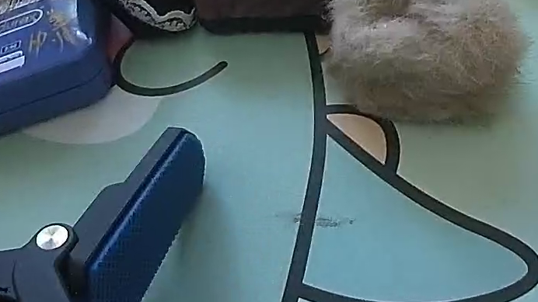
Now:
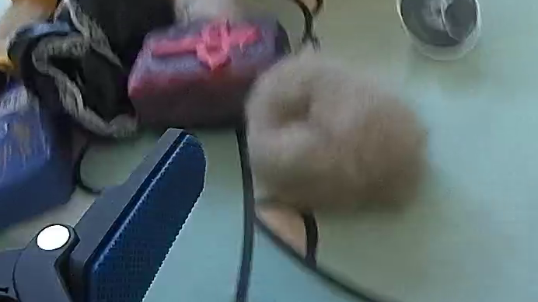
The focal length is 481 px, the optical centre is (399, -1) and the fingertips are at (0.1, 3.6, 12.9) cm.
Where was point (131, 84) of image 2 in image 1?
out of view
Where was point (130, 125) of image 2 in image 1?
[185, 19]
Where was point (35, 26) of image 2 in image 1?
out of view
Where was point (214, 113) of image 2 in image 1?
[284, 13]
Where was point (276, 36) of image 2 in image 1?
out of view
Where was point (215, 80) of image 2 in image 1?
out of view
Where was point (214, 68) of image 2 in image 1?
out of view
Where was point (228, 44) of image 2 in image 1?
out of view
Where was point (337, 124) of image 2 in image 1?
[443, 19]
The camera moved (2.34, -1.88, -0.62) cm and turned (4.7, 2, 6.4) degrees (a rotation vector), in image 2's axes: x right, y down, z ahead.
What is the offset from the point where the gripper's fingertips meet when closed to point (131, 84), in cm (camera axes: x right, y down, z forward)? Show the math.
Same point in image 1: out of view, so can't triangulate
Depth by eye ≈ 14.6 cm
Right of the camera ≈ -9.3 cm
Down from the camera ≈ 2.9 cm
From the fingertips = (right, down, depth) − fingertips = (-9.3, 2.9, 14.6) − (0.1, 3.6, 12.9) = (-9.4, -0.7, 1.7) cm
Between the fingers? no
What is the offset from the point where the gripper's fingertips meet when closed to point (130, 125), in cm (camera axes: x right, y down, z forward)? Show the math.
Same point in image 1: (185, 19)
Lens distortion: too large to triangulate
Depth by eye ≈ 15.0 cm
Right of the camera ≈ -9.8 cm
Down from the camera ≈ 4.6 cm
From the fingertips = (right, down, depth) − fingertips = (-9.8, 4.6, 15.0) − (0.1, 3.6, 12.9) = (-9.9, 1.0, 2.1) cm
Between the fingers? no
